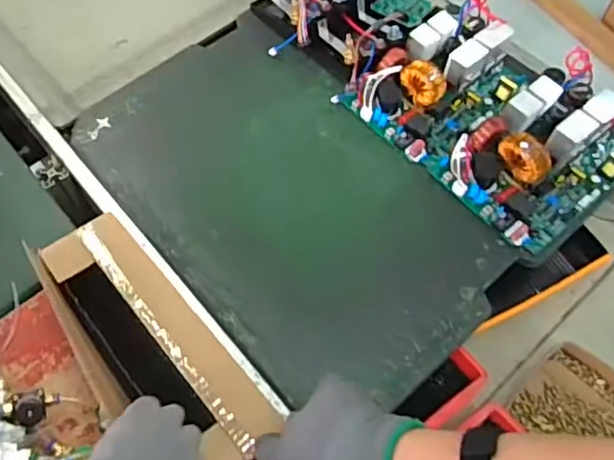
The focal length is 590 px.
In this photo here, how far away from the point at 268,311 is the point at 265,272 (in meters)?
0.049

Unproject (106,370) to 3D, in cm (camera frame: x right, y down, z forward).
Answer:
(-20.8, 14.4, 60.2)

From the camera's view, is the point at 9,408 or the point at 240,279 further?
the point at 240,279

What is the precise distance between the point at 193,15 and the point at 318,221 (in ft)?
1.456

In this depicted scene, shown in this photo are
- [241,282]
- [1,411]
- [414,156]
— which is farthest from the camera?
[414,156]

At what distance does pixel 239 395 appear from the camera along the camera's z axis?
1.922 feet

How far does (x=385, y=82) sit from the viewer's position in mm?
819

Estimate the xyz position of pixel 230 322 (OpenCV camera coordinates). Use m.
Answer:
(-0.093, 0.108, 0.704)

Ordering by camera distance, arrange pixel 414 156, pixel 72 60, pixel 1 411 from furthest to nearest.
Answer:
pixel 72 60
pixel 414 156
pixel 1 411

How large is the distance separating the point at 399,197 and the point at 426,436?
387 millimetres

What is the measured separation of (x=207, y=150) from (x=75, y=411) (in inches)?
14.78

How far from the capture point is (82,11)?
0.947 meters

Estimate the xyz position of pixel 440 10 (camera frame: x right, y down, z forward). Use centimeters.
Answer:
(19.4, -32.4, 86.2)

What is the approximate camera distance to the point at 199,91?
86.8 centimetres

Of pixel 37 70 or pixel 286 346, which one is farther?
pixel 37 70

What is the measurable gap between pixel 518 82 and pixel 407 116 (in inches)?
6.81

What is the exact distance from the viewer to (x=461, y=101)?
0.839m

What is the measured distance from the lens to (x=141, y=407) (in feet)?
1.666

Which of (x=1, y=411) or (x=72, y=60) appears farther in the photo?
(x=72, y=60)

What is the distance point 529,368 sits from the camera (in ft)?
2.494

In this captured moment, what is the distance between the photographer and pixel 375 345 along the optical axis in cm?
70.3

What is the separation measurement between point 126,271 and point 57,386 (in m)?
0.162

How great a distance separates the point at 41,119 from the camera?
0.835 metres
